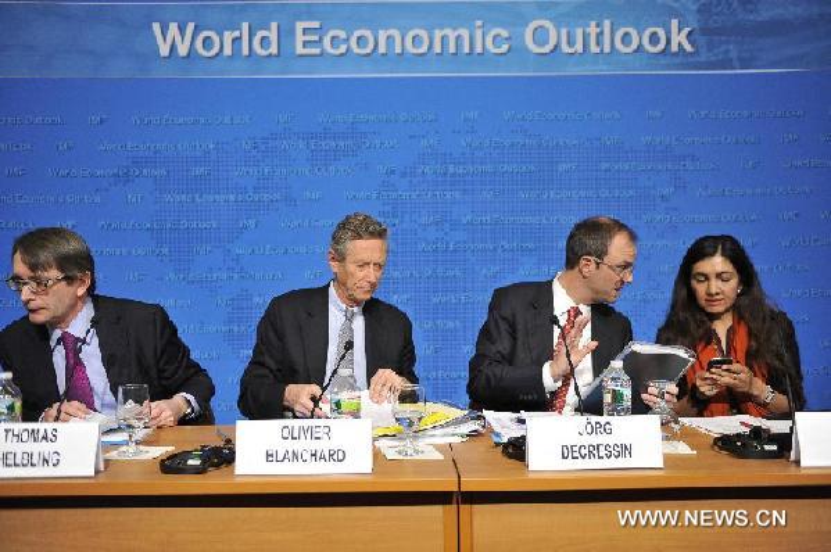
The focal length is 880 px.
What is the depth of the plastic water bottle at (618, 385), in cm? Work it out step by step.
Endpoints: (617, 360), (616, 416)
True span ≈ 16.0 cm
Apparent span = sqrt((617 - 616)^2 + (416 - 360)^2) = 56 px
Distance = focal length * true span / apparent span = 880 * 16.0 / 56 = 251.4 cm
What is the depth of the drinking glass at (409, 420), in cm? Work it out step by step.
Endpoints: (413, 384), (403, 455)
True span ≈ 17.8 cm
Apparent span = sqrt((413 - 403)^2 + (455 - 384)^2) = 72 px
Distance = focal length * true span / apparent span = 880 * 17.8 / 72 = 217.6 cm
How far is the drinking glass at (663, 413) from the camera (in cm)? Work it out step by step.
Endpoints: (657, 380), (671, 439)
True span ≈ 16.6 cm
Apparent span = sqrt((671 - 657)^2 + (439 - 380)^2) = 61 px
Distance = focal length * true span / apparent span = 880 * 16.6 / 61 = 239.5 cm
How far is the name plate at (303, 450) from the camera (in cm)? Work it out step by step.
Endpoints: (235, 447), (373, 447)
True span ≈ 30.9 cm
Apparent span = 373 - 235 = 138 px
Distance = focal length * true span / apparent span = 880 * 30.9 / 138 = 197.0 cm
